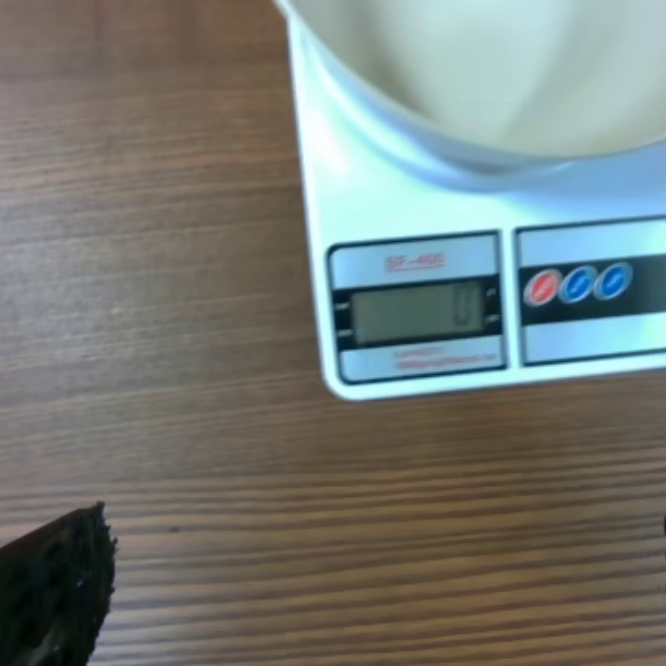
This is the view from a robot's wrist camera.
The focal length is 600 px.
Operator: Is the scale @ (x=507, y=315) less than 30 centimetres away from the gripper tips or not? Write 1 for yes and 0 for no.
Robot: 1
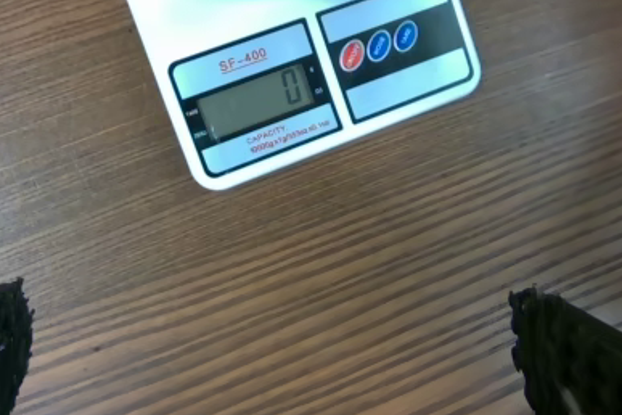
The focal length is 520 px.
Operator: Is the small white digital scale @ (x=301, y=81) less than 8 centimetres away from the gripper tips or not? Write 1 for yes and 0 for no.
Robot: 0
